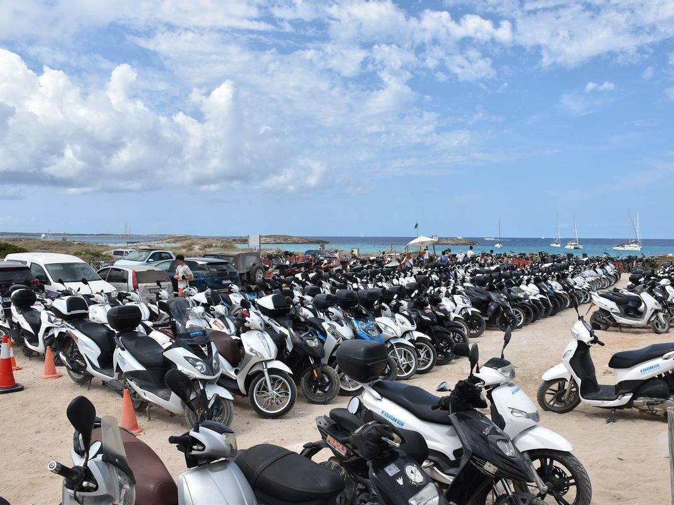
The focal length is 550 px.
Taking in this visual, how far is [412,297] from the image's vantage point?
32.6 ft

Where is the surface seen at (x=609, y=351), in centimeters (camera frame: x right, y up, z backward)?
(477, -173, -955)

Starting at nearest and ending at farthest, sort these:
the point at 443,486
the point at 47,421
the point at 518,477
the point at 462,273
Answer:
the point at 518,477
the point at 443,486
the point at 47,421
the point at 462,273

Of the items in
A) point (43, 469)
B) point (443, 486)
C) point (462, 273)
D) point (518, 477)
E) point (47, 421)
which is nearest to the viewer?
point (518, 477)

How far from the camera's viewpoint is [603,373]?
791 centimetres

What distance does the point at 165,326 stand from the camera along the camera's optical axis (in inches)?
328

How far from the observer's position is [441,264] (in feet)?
61.9

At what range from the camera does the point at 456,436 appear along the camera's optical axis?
3.61m

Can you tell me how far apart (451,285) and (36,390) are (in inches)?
349

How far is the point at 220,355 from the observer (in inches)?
248

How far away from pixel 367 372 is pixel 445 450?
72 cm

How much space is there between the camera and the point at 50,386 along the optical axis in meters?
7.42

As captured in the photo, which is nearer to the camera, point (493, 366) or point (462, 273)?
point (493, 366)

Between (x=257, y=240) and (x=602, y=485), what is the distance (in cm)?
2393

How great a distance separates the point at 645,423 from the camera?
19.6ft

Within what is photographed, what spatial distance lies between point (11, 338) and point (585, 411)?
29.1 feet

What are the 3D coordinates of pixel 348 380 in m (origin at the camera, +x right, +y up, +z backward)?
(0.15, -1.64, -7.08)

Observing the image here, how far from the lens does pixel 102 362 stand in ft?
22.4

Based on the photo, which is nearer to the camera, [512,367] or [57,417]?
[512,367]

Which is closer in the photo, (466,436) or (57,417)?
(466,436)

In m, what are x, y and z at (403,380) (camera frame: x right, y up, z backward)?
(0.93, -1.78, -7.64)

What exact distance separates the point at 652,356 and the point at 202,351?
15.8 ft

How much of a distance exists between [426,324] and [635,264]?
1035 inches
